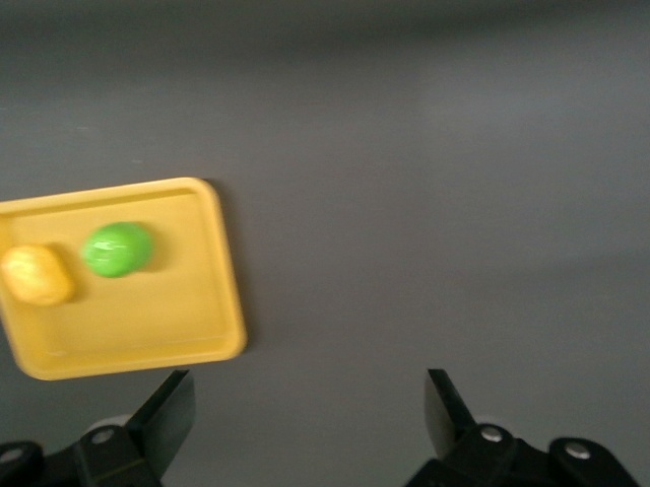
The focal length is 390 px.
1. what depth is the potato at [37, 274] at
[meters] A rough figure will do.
roughly 0.52 m
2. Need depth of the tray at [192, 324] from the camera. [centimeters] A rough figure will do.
roughly 58 cm
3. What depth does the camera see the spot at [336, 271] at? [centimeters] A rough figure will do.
roughly 57 cm
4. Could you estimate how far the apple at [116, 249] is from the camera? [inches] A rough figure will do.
roughly 19 in
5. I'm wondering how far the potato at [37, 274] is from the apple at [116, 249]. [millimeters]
roughly 126 mm
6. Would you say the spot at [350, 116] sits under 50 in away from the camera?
yes
